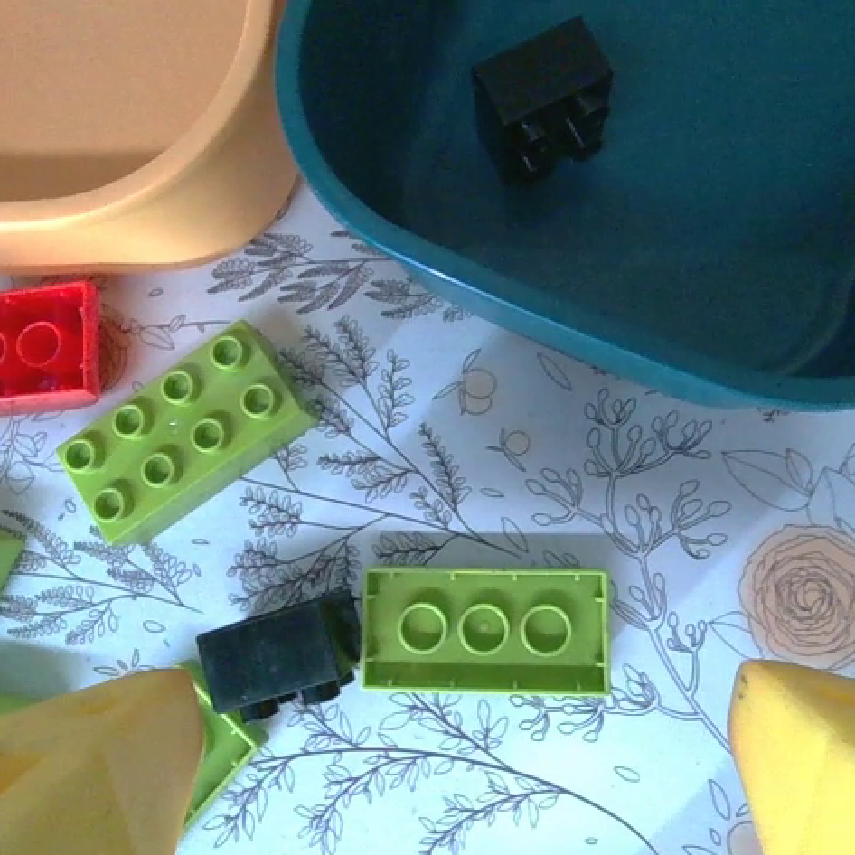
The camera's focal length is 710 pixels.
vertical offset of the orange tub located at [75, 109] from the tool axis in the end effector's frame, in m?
Up 0.071 metres.

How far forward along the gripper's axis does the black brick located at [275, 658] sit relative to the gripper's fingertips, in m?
Around 0.059 metres.

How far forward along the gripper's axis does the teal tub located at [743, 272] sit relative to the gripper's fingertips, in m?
Around 0.130 metres.

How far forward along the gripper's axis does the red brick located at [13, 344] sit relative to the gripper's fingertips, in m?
Around 0.119 metres.

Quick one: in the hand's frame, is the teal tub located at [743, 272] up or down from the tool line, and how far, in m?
Up 0.029 metres.

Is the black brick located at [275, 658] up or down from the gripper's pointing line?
Down.

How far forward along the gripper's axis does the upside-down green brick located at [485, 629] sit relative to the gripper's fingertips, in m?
Around 0.076 metres.

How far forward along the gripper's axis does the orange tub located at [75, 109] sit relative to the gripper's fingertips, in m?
Around 0.178 metres.

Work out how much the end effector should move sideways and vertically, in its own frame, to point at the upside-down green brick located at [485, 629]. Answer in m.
Right 0.007 metres / down 0.053 metres.

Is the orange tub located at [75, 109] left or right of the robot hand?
Left.

